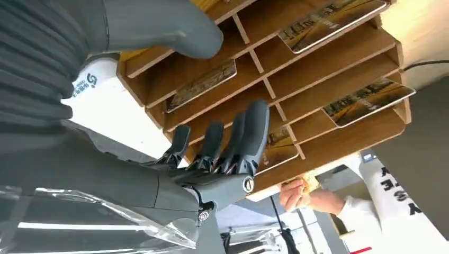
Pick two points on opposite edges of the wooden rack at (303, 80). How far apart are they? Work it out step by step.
Physical size ~ 20.3 cm
Edge pixels: (162, 128), (389, 34)
Size in pixels = sqrt((389 - 162)**2 + (128 - 34)**2) = 246 px
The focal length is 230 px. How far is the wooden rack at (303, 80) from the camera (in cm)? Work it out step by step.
Depth = focal length * physical size / size in pixels = 230 * 20.3 / 246 = 19.0 cm
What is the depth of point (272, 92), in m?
0.197
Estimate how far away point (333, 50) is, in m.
0.197
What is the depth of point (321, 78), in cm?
19.0
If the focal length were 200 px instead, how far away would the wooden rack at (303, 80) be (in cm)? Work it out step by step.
Depth = focal length * physical size / size in pixels = 200 * 20.3 / 246 = 16.5 cm
